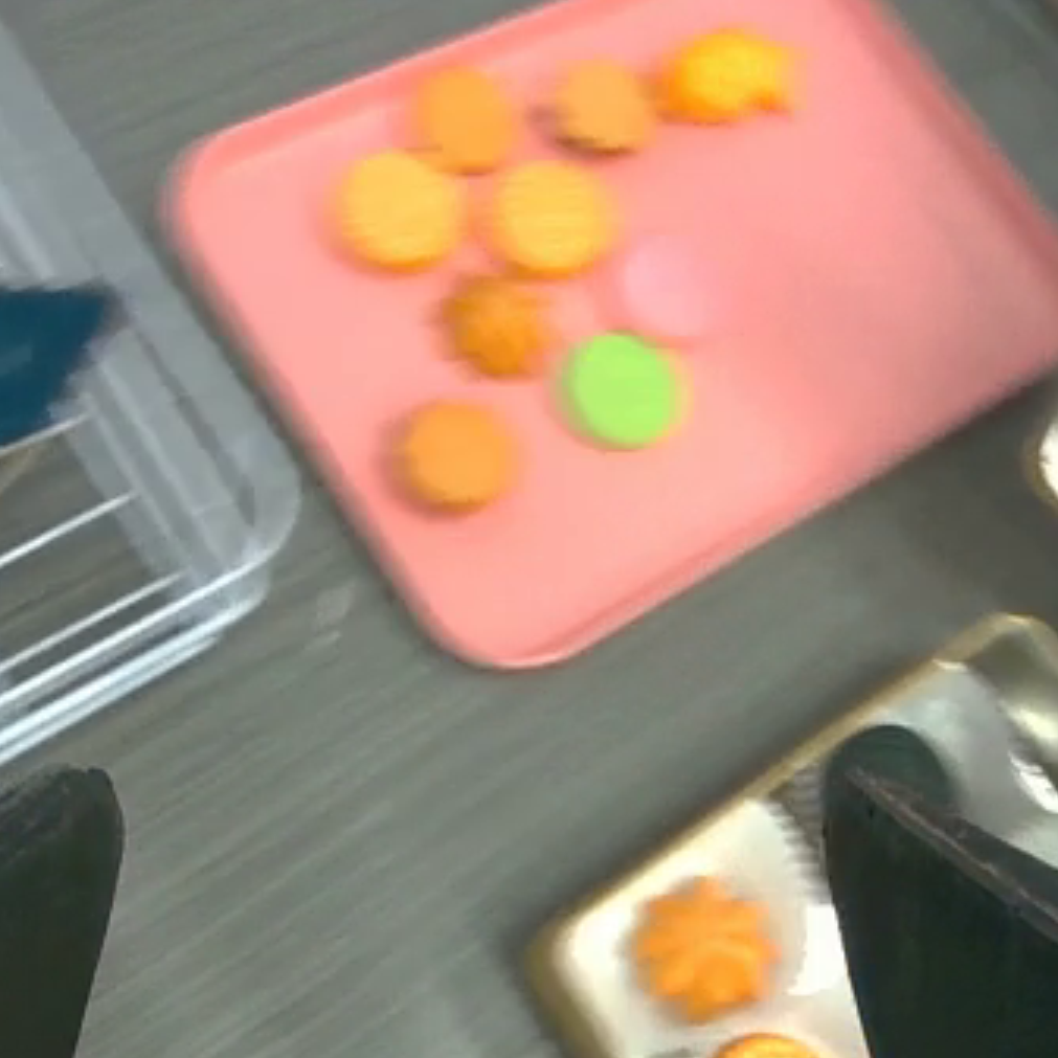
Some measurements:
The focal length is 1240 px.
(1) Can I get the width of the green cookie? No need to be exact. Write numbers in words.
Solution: Four centimetres
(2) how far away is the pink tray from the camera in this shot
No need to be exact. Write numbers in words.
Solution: Forty-eight centimetres
